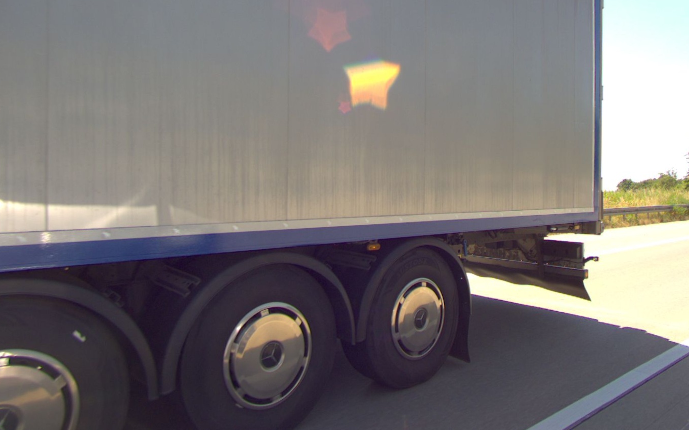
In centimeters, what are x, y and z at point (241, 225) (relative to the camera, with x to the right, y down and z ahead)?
(-54, 5, 264)

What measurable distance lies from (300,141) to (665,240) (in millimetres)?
14241

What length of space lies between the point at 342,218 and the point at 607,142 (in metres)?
3.76

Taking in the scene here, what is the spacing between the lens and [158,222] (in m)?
2.37

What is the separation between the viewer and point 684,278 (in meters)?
8.10

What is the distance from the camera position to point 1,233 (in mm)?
2014

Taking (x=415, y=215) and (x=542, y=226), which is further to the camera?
(x=542, y=226)

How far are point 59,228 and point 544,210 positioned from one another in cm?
409

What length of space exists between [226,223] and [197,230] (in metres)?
0.15

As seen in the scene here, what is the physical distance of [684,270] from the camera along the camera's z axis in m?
8.87

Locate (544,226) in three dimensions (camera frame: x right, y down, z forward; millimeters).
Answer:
(2220, 117, 5517)

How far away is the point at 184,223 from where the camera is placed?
2424mm

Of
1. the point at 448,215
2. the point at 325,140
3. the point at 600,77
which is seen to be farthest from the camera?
the point at 600,77

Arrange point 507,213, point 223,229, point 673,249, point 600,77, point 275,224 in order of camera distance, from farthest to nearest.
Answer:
point 673,249 → point 600,77 → point 507,213 → point 275,224 → point 223,229

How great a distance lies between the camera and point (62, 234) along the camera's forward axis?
2.11 m

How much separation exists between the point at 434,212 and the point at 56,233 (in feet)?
7.78

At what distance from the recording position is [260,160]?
3.06 meters

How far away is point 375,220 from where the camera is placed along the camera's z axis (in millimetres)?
3277

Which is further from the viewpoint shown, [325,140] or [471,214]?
[471,214]

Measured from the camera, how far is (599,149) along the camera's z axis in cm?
557

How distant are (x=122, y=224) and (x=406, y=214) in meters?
1.82

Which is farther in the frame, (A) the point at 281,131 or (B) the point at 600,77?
(B) the point at 600,77

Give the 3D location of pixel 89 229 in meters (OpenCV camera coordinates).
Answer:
(-1.08, 0.05, 2.16)
